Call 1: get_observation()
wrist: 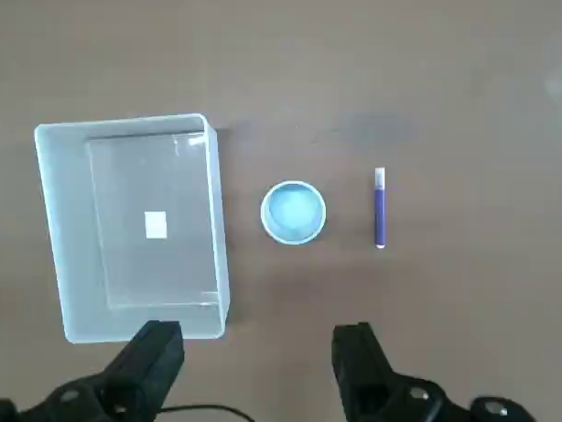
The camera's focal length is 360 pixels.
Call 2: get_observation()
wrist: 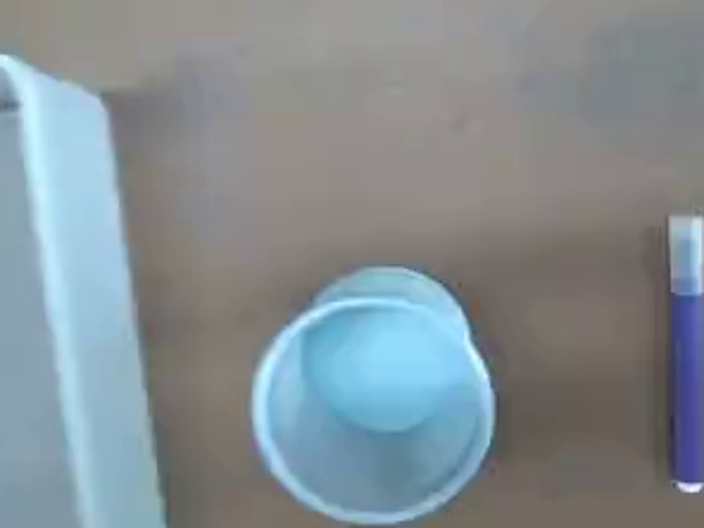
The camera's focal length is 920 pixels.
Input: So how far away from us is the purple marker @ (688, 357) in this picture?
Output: roughly 16.5 inches
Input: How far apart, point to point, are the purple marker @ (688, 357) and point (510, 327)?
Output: roughly 3.3 inches
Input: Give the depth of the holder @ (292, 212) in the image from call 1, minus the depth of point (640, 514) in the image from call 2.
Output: 5.8 inches
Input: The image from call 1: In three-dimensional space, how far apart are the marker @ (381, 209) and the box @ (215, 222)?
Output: roughly 10.5 inches
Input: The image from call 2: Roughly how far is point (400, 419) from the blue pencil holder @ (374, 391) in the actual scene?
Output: roughly 0.7 inches
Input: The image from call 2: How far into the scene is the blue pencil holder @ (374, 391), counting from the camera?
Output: roughly 17.2 inches
